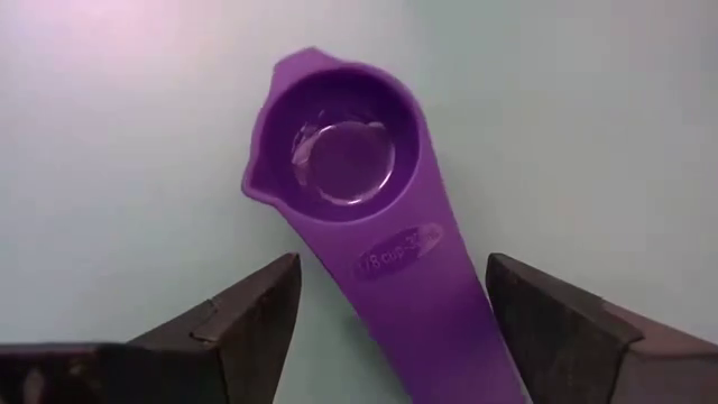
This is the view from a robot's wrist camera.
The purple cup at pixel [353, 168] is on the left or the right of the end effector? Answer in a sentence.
The lateral correction needed for the purple cup at pixel [353, 168] is to the left.

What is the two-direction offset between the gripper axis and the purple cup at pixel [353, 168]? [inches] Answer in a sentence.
It's 0.5 inches to the left and 1.1 inches up in the gripper's frame.

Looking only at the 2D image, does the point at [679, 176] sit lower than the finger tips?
No.

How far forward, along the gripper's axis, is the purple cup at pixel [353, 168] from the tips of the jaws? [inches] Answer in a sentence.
In the pointing direction, the distance still to close between the jaws and the purple cup at pixel [353, 168] is 0.4 inches.

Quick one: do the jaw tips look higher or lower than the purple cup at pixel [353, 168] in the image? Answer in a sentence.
The jaw tips are lower in the image.

